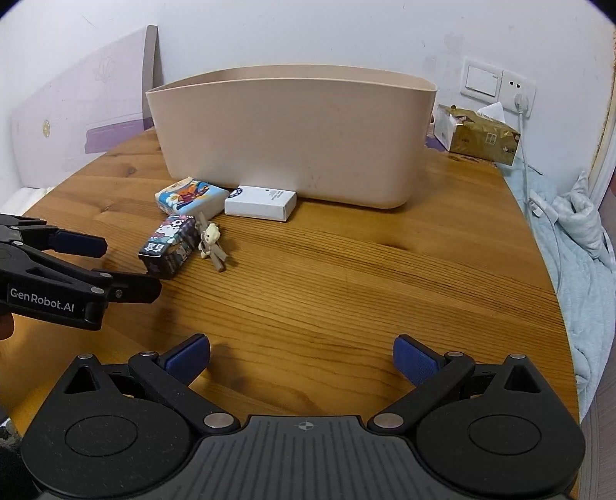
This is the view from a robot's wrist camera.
> Could you estimate how far the white box located at [246, 202] is from the camera? Use mm. Answer in a sentence.
It's about 242 mm away.
> What's the biggest dimension of the white box located at [246, 202]? Use mm. Tell me briefly.
Approximately 62 mm.
> Estimate how far from the lens the beige bin is. Use mm. Tell me briefly.
205 mm or so.
